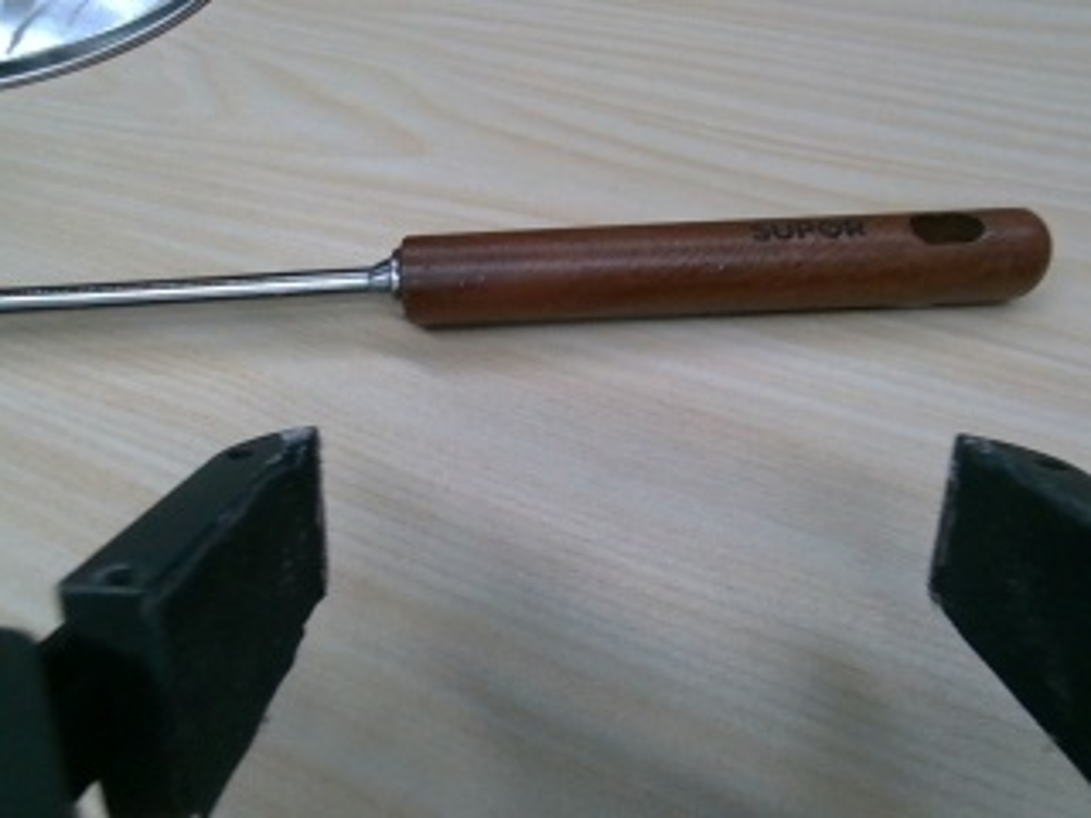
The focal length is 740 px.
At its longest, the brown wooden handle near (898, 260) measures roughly 122 mm.
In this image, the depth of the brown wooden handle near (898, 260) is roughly 138 mm.
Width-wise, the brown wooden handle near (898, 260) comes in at 17 mm.
